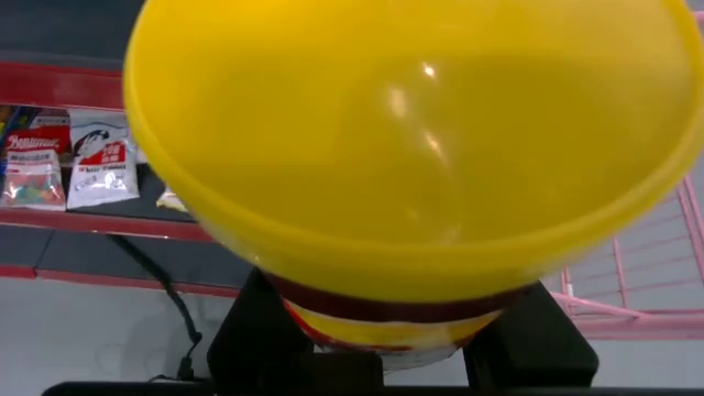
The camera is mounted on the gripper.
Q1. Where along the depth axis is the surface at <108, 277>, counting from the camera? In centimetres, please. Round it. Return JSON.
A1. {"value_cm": 104}

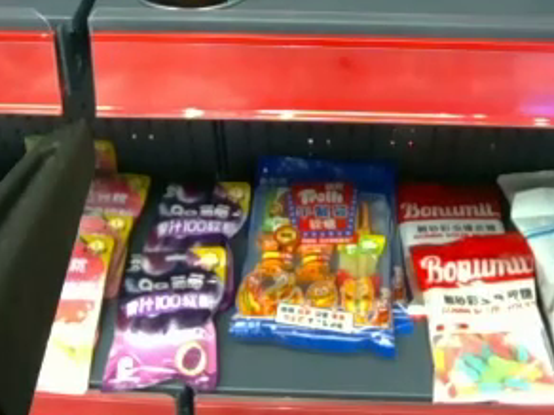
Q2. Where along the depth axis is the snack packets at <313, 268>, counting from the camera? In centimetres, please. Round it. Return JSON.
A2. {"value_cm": 64}

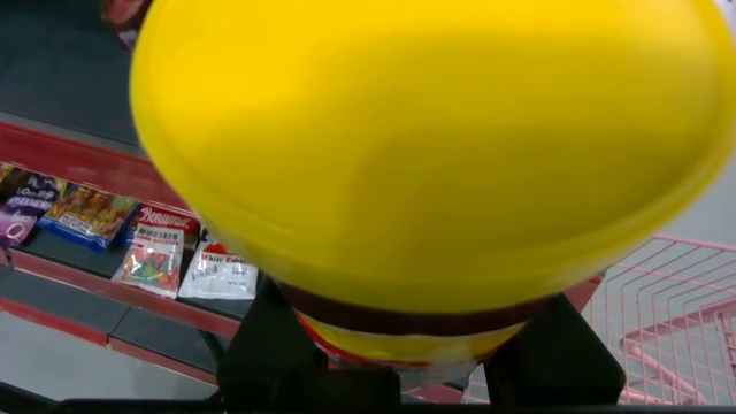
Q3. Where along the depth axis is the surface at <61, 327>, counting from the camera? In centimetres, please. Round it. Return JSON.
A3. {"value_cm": 103}

